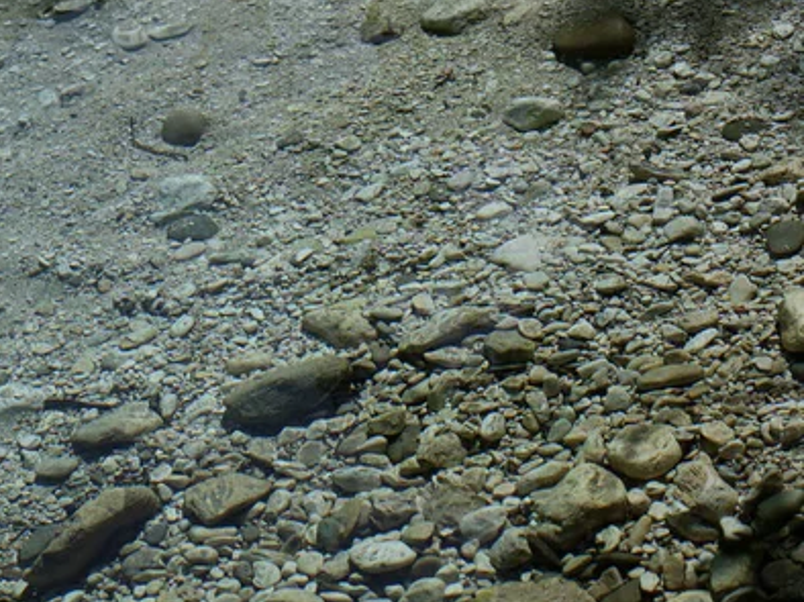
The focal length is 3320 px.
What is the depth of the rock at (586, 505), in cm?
403.6
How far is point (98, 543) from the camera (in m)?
4.200
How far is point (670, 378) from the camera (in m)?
4.154
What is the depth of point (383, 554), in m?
4.083
